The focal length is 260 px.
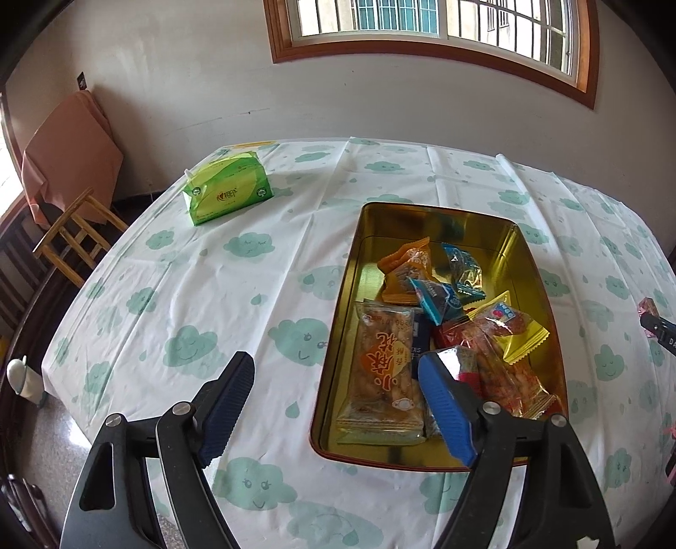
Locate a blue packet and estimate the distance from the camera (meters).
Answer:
(437, 298), 0.193 meters

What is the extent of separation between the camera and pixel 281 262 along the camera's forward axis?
29.1 centimetres

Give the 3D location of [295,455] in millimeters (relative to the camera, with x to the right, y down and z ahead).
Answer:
(-30, 125, 163)

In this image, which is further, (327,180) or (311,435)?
(327,180)

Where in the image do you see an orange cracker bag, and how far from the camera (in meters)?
(387,368), 0.165 meters

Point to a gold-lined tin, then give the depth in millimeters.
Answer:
[533,270], 193 millimeters

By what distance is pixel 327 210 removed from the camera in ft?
1.124

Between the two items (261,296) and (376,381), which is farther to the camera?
(261,296)

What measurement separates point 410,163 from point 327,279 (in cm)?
30.9

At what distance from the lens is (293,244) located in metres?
0.306

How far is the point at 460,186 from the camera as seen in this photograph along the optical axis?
0.371 meters

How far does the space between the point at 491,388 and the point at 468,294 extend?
10.6 centimetres

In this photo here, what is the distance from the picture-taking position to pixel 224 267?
0.966 ft

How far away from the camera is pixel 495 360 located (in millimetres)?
161

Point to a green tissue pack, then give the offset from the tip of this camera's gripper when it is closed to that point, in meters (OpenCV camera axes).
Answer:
(226, 192), offset (-0.162, -0.175, 0.214)

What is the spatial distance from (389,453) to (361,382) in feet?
0.202

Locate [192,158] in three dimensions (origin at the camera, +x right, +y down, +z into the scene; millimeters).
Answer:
(-935, -842, 1361)

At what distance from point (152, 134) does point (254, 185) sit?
1729 millimetres

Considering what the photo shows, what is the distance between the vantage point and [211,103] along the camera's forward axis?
106.5 centimetres

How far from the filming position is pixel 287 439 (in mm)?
172

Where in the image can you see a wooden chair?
(70, 237)

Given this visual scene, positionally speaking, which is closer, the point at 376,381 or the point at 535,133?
the point at 376,381
